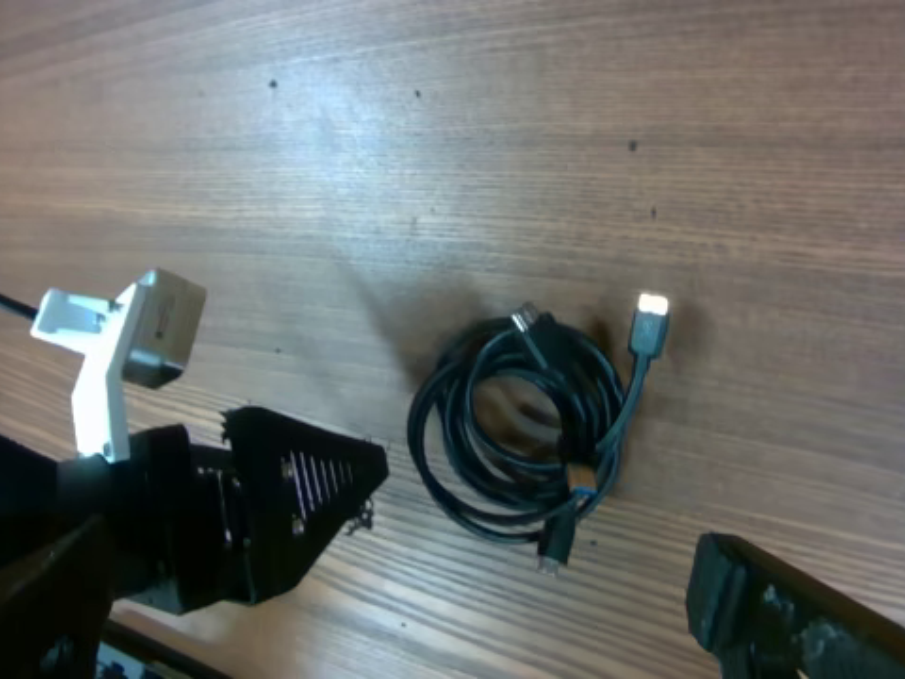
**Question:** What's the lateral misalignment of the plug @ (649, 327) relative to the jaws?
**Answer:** It comes to 0.107 meters right.

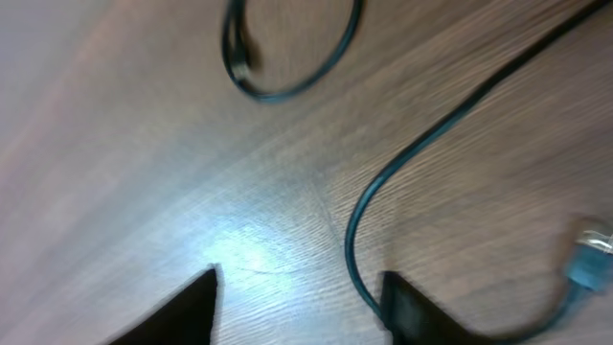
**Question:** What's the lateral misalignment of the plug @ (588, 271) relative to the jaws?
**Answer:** It comes to 0.142 meters right.

